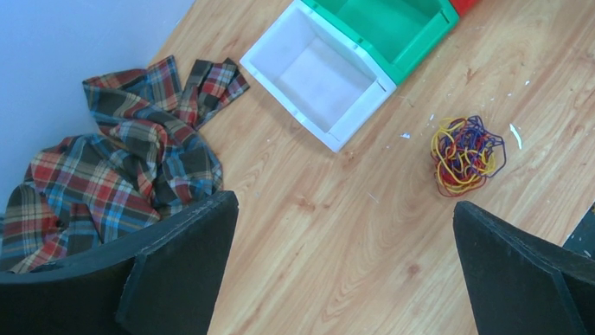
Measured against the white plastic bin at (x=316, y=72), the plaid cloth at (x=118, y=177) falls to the left in the image.
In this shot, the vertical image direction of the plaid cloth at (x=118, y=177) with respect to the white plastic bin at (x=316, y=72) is down.
